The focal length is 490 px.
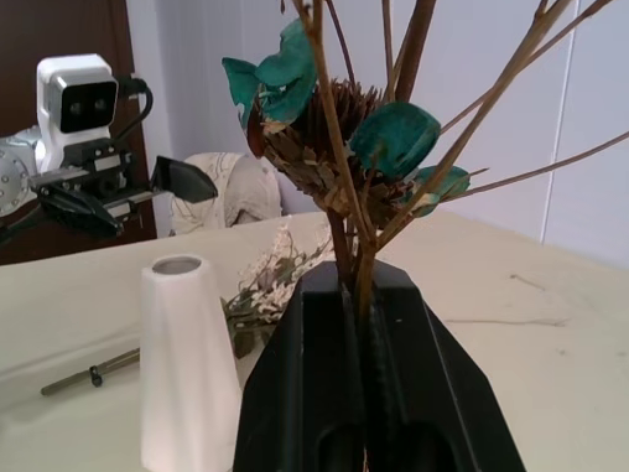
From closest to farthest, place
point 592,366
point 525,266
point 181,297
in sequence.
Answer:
point 181,297 → point 592,366 → point 525,266

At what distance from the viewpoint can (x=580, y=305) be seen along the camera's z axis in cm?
57.7

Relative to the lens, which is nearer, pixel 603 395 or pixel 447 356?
pixel 447 356

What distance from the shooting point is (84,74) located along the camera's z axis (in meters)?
0.34

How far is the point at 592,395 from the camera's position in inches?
16.40

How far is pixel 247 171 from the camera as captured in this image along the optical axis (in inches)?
57.93

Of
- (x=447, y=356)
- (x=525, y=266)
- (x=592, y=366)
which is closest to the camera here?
(x=447, y=356)

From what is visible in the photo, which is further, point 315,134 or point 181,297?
point 181,297

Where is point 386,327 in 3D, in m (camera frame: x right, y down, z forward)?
(0.010, 0.013, 0.070)

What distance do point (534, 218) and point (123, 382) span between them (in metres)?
0.68

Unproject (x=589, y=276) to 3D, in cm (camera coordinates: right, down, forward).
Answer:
(36.6, 5.4, 65.2)

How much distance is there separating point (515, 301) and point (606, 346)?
0.12 metres

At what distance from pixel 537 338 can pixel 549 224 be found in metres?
0.34

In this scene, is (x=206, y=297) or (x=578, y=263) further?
(x=578, y=263)

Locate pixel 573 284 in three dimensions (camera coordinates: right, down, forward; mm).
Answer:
(333, 62, 630)

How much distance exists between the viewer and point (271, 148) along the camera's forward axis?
0.09 metres

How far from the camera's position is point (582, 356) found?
1.555ft

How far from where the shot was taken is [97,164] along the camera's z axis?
1.165 feet

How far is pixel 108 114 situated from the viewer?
367 millimetres

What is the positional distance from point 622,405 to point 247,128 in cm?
44.5

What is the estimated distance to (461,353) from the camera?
2.73 inches

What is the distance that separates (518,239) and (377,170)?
78.9 centimetres

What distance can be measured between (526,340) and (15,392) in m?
0.49
